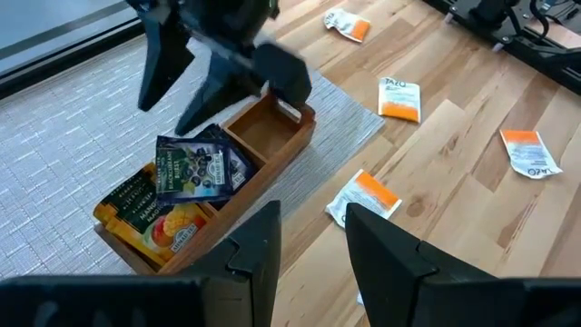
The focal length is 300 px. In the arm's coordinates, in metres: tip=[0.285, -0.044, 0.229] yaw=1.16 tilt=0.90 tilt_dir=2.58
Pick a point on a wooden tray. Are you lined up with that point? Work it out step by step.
Wooden tray: at (270, 128)
Where the gripper would land, going straight down: (261, 296)
Gap right in the image ≈ -0.001 m
Gap up in the image ≈ 0.207 m
Image right, in the arm's axes = (cos(yaw), sin(yaw)) = (cos(1.16), sin(1.16)) = (0.399, 0.917)
Image up, in the arm's axes = (-sin(yaw), cos(yaw)) = (-0.917, 0.399)
Move = gap right × image right + gap up × image up = -0.001 × (0.399, 0.917) + 0.207 × (-0.917, 0.399) = (-0.190, 0.082) m
Goal = tip + move = (0.285, -0.044) + (-0.190, 0.082) = (0.095, 0.038) m
Length of the move = √((-0.190)² + 0.082²) = 0.207 m
Lined up (within 0.02 m)? 0.207 ≥ 0.02, so no
